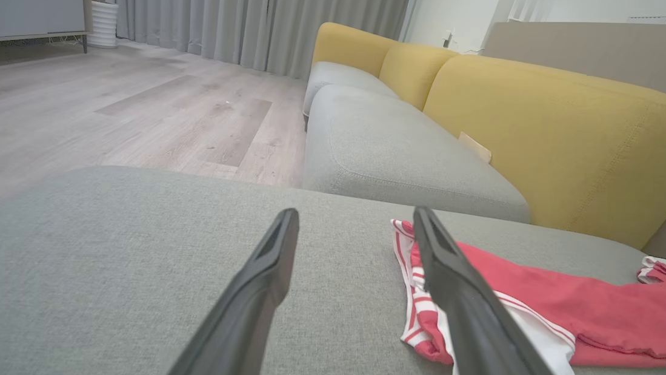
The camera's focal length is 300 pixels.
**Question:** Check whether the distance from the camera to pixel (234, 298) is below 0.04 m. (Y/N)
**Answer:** N

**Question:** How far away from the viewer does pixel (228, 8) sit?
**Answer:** Around 3.251 m.

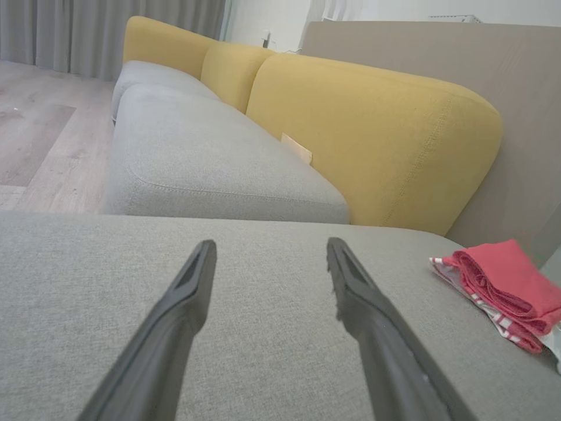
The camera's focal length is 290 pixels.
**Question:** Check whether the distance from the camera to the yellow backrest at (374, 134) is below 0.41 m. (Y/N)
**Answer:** N

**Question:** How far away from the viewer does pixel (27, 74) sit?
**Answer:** Around 2.272 m.

